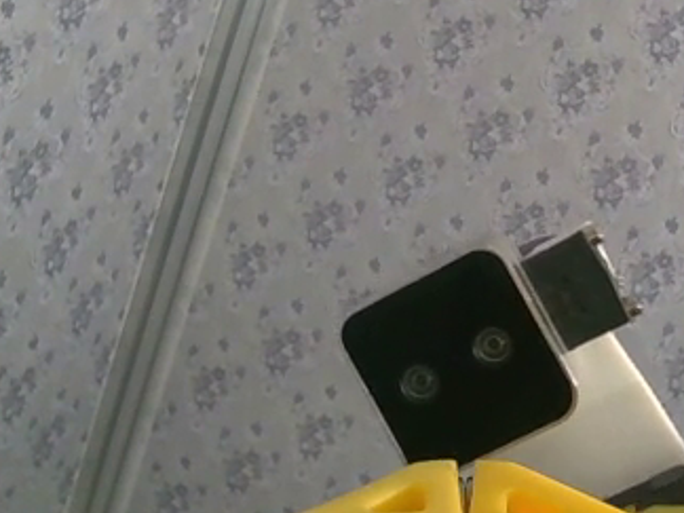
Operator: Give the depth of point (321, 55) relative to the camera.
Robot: 29.7 inches
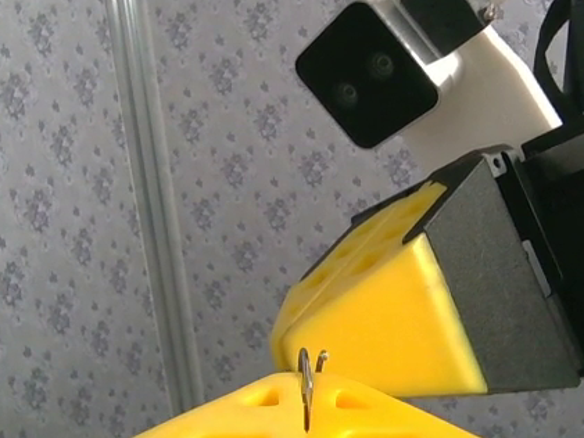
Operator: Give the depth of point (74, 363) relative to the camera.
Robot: 26.9 inches
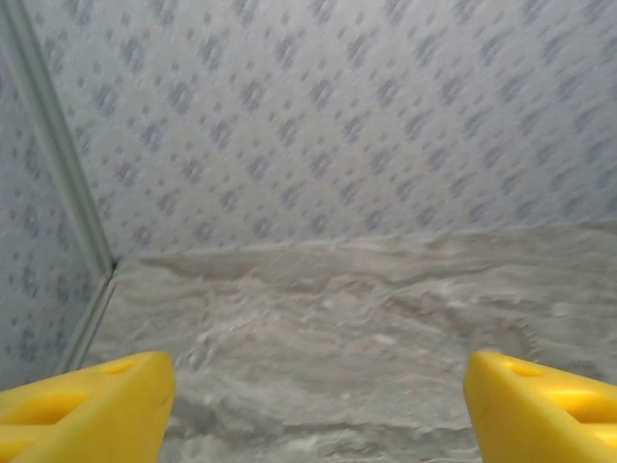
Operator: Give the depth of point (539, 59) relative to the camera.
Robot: 26.0 inches
